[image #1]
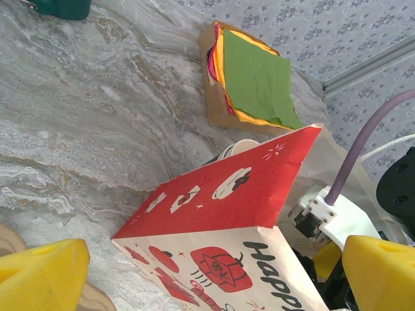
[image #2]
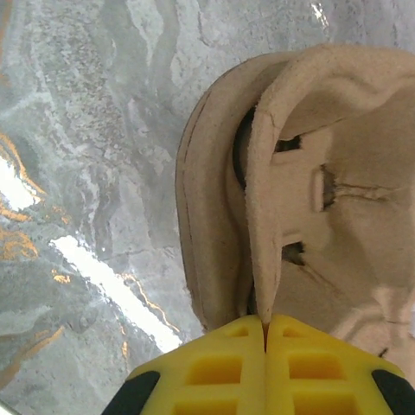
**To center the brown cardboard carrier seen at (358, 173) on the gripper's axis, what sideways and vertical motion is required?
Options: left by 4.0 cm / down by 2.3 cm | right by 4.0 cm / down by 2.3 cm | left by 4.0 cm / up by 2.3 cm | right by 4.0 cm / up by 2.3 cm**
right by 4.0 cm / up by 2.3 cm

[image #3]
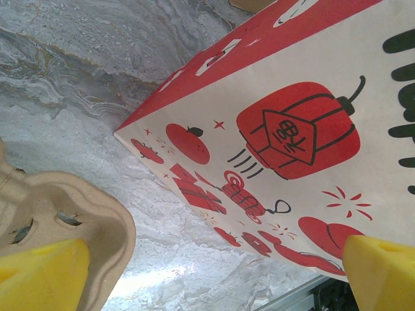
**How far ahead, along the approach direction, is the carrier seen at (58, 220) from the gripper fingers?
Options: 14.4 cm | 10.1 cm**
10.1 cm

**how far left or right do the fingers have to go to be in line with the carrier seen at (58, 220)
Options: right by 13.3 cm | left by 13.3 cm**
left by 13.3 cm

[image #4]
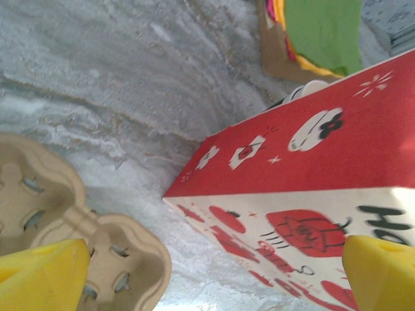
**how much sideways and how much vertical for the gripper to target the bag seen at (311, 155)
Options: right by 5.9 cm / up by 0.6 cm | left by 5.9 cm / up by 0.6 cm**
right by 5.9 cm / up by 0.6 cm

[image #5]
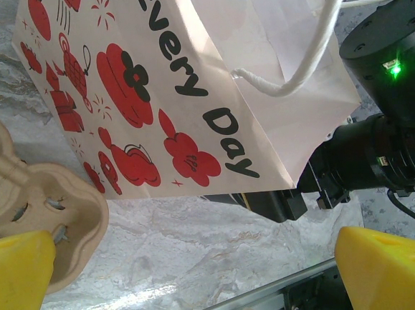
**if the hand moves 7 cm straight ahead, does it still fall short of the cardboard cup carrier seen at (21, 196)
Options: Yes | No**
Yes

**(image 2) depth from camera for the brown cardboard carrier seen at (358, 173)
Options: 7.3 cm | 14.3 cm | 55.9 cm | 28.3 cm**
14.3 cm

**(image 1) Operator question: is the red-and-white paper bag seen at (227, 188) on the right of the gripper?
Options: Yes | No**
Yes

